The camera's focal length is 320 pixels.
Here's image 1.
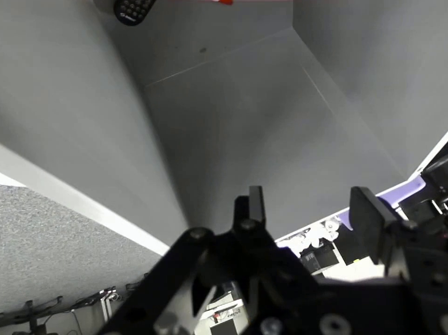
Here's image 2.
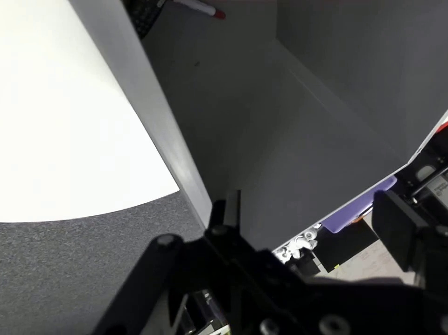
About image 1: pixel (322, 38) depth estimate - 594 mm
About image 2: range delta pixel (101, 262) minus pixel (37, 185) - 2095 mm
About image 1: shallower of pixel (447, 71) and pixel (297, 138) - pixel (447, 71)
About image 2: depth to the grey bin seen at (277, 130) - 642 mm
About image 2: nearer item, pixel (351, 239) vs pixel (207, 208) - pixel (207, 208)
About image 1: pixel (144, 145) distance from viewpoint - 463 mm
